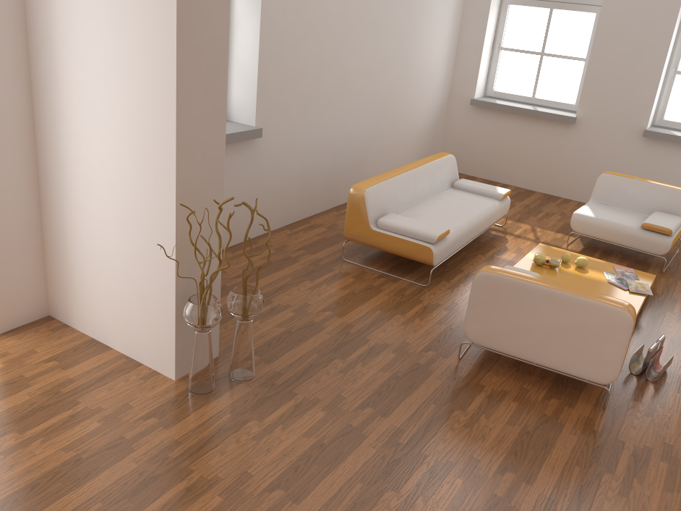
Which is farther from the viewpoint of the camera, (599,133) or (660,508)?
(599,133)

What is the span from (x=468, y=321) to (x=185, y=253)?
1.74 meters

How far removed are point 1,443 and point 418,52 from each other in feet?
19.7

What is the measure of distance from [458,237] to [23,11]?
3.51 meters

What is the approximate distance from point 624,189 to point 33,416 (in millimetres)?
5670

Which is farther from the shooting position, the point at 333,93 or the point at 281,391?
the point at 333,93

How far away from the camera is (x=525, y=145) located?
8114 mm

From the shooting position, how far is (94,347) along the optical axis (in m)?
3.80

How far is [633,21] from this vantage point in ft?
23.3

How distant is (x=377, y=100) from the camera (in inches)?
271

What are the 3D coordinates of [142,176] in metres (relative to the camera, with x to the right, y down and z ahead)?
(-1.01, -0.40, 3.26)

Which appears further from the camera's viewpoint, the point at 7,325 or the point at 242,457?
the point at 7,325

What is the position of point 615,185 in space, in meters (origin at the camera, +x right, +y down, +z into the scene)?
(2.80, -0.71, 6.51)

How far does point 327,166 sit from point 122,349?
3.22m

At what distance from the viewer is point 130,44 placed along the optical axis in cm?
305

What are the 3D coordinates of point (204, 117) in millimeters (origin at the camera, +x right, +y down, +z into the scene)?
(-675, -683, 3176)

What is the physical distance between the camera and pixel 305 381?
145 inches

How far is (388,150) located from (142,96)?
15.2 ft

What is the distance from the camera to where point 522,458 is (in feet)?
10.6

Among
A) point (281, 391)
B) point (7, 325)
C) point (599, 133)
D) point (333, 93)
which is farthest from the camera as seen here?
point (599, 133)

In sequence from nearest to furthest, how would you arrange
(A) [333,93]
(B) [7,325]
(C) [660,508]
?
1. (C) [660,508]
2. (B) [7,325]
3. (A) [333,93]

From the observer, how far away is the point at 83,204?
359cm

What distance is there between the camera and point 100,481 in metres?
2.81
